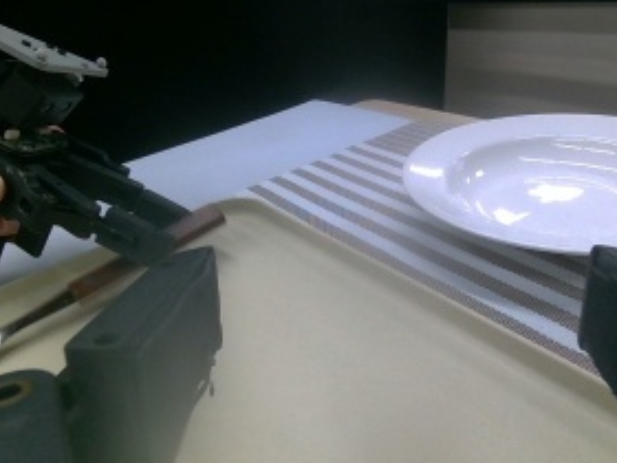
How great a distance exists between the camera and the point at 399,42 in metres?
1.18

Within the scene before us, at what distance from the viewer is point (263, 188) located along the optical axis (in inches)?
16.66

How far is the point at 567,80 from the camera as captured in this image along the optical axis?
4.446 ft

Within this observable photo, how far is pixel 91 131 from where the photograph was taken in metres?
0.76

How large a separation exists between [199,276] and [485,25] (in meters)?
1.65

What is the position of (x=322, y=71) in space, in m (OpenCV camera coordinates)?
(0.034, -0.344, 1.039)

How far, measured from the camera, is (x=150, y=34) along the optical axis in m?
0.78

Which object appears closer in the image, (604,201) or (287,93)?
(604,201)

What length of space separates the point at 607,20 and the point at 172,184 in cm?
131.4

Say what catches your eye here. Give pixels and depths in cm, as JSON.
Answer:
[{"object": "plate", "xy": [574, 181], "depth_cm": 33.5}]

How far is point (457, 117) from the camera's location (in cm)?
57.0

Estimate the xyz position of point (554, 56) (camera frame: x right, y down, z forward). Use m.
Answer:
(0.728, -0.520, 1.357)

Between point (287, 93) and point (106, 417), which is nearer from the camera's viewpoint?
point (106, 417)

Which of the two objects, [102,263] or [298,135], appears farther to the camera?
[298,135]

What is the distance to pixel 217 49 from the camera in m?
0.86

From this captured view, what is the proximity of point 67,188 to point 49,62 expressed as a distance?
0.236ft

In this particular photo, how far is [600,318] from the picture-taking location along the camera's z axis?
85 millimetres

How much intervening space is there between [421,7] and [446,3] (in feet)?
0.34
